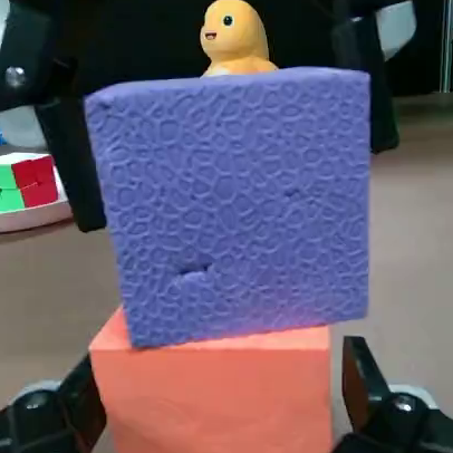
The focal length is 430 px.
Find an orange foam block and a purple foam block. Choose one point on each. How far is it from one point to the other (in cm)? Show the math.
Orange foam block: at (218, 388), depth: about 10.5 cm
Purple foam block: at (233, 201), depth: about 9.3 cm
Gap across the image: about 4.6 cm
Depth gap = 10.5 - 9.3 = 1.2 cm
Straight-line distance = sqrt(gap across the image^2 + depth gap^2) = sqrt(4.6^2 + 1.2^2) = 4.8 cm
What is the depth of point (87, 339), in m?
0.218
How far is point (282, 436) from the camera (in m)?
0.110
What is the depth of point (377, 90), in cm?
15.2
